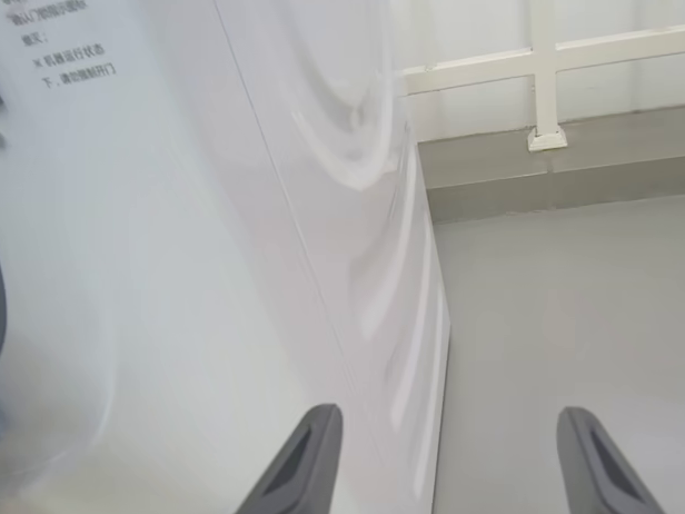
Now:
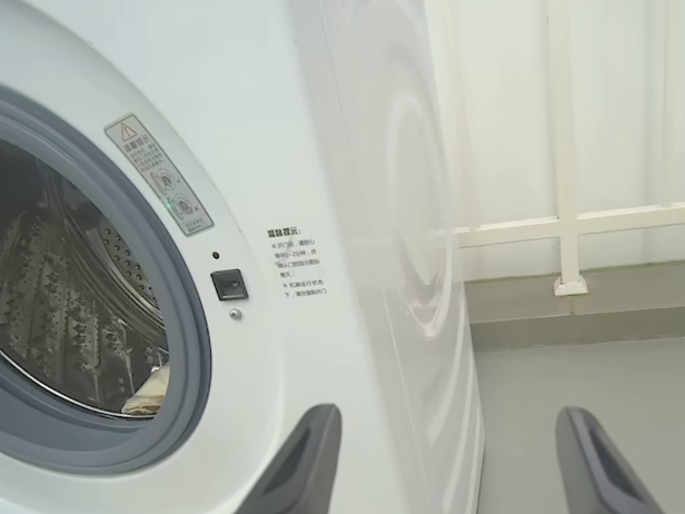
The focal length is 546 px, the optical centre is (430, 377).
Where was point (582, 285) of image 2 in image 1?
[560, 137]
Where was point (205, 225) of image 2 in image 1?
out of view
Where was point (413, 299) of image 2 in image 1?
[318, 118]
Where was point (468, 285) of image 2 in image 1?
[424, 144]
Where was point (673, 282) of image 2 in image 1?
[666, 130]
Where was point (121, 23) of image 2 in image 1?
out of view
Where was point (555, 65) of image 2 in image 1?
out of view
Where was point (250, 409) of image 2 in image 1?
[71, 301]
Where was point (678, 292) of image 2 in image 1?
[673, 141]
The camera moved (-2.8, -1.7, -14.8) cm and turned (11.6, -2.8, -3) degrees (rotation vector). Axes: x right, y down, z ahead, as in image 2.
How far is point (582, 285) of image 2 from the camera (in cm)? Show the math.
Same point in image 1: (560, 137)
Lens distortion: small
Corrected for the turn = (560, 137) rotated by (-11.6, 2.8, 3) degrees = (588, 265)
Shift in y = 265 - 285 = -20 px
Pixels from centre = 265 - 377 = -112 px
Depth = (focal length * move down - pixels from centre * move ahead) / shift = (546 * (-1.7) - (-112) * (-14.8)) / (-20) = (-928.2 - 1657.6) / (-20) = -2585.8 / (-20) = 129.3 cm
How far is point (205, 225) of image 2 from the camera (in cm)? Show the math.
Same point in image 1: out of view, so can't triangulate
Estimated depth ≈ 37.2 cm
